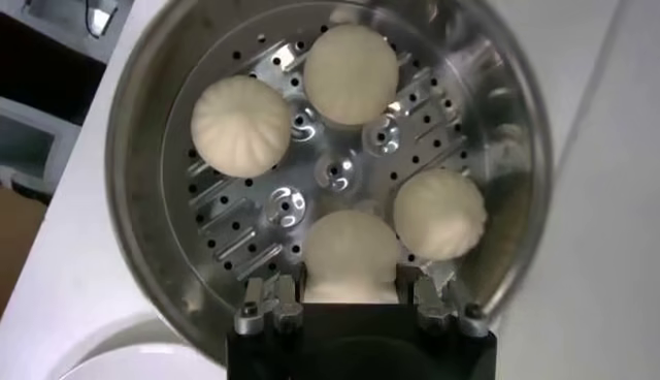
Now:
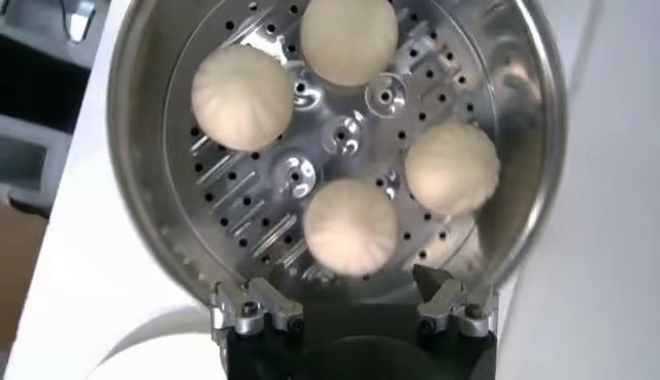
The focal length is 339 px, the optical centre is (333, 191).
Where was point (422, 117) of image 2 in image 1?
[415, 160]
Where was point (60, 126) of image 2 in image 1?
[69, 118]
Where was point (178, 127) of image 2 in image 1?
[177, 147]
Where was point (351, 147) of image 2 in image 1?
[341, 184]
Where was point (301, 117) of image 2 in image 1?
[298, 148]
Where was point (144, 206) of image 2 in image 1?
[133, 226]
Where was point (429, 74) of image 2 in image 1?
[426, 119]
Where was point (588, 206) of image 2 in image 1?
[577, 254]
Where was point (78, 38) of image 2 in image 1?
[98, 33]
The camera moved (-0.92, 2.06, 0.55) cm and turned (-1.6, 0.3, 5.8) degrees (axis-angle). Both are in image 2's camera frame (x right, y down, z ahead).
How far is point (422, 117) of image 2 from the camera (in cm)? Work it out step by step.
In image 1: (415, 160)
Lens distortion: small
Without the rotation = (415, 160) rotated by (1.6, -0.3, -5.8) degrees = (409, 142)
Shift in y = 142 - 117 = 25 px
Pixels from centre = 142 - 191 = -49 px
Depth = (focal length × move down - pixels from centre × move ahead) / shift = (339 × 2.06 - (-49) × 0.55) / 25 = (698.34 - (-26.95)) / 25 = 725.29 / 25 = 29.0 cm
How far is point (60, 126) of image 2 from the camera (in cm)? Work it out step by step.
In image 1: (69, 118)
Lens distortion: small
Without the rotation = (69, 118) rotated by (1.6, -0.3, -5.8) degrees = (58, 135)
Shift in y = 135 - 126 = 9 px, too small to triangulate
Depth ≈ 82.4 cm
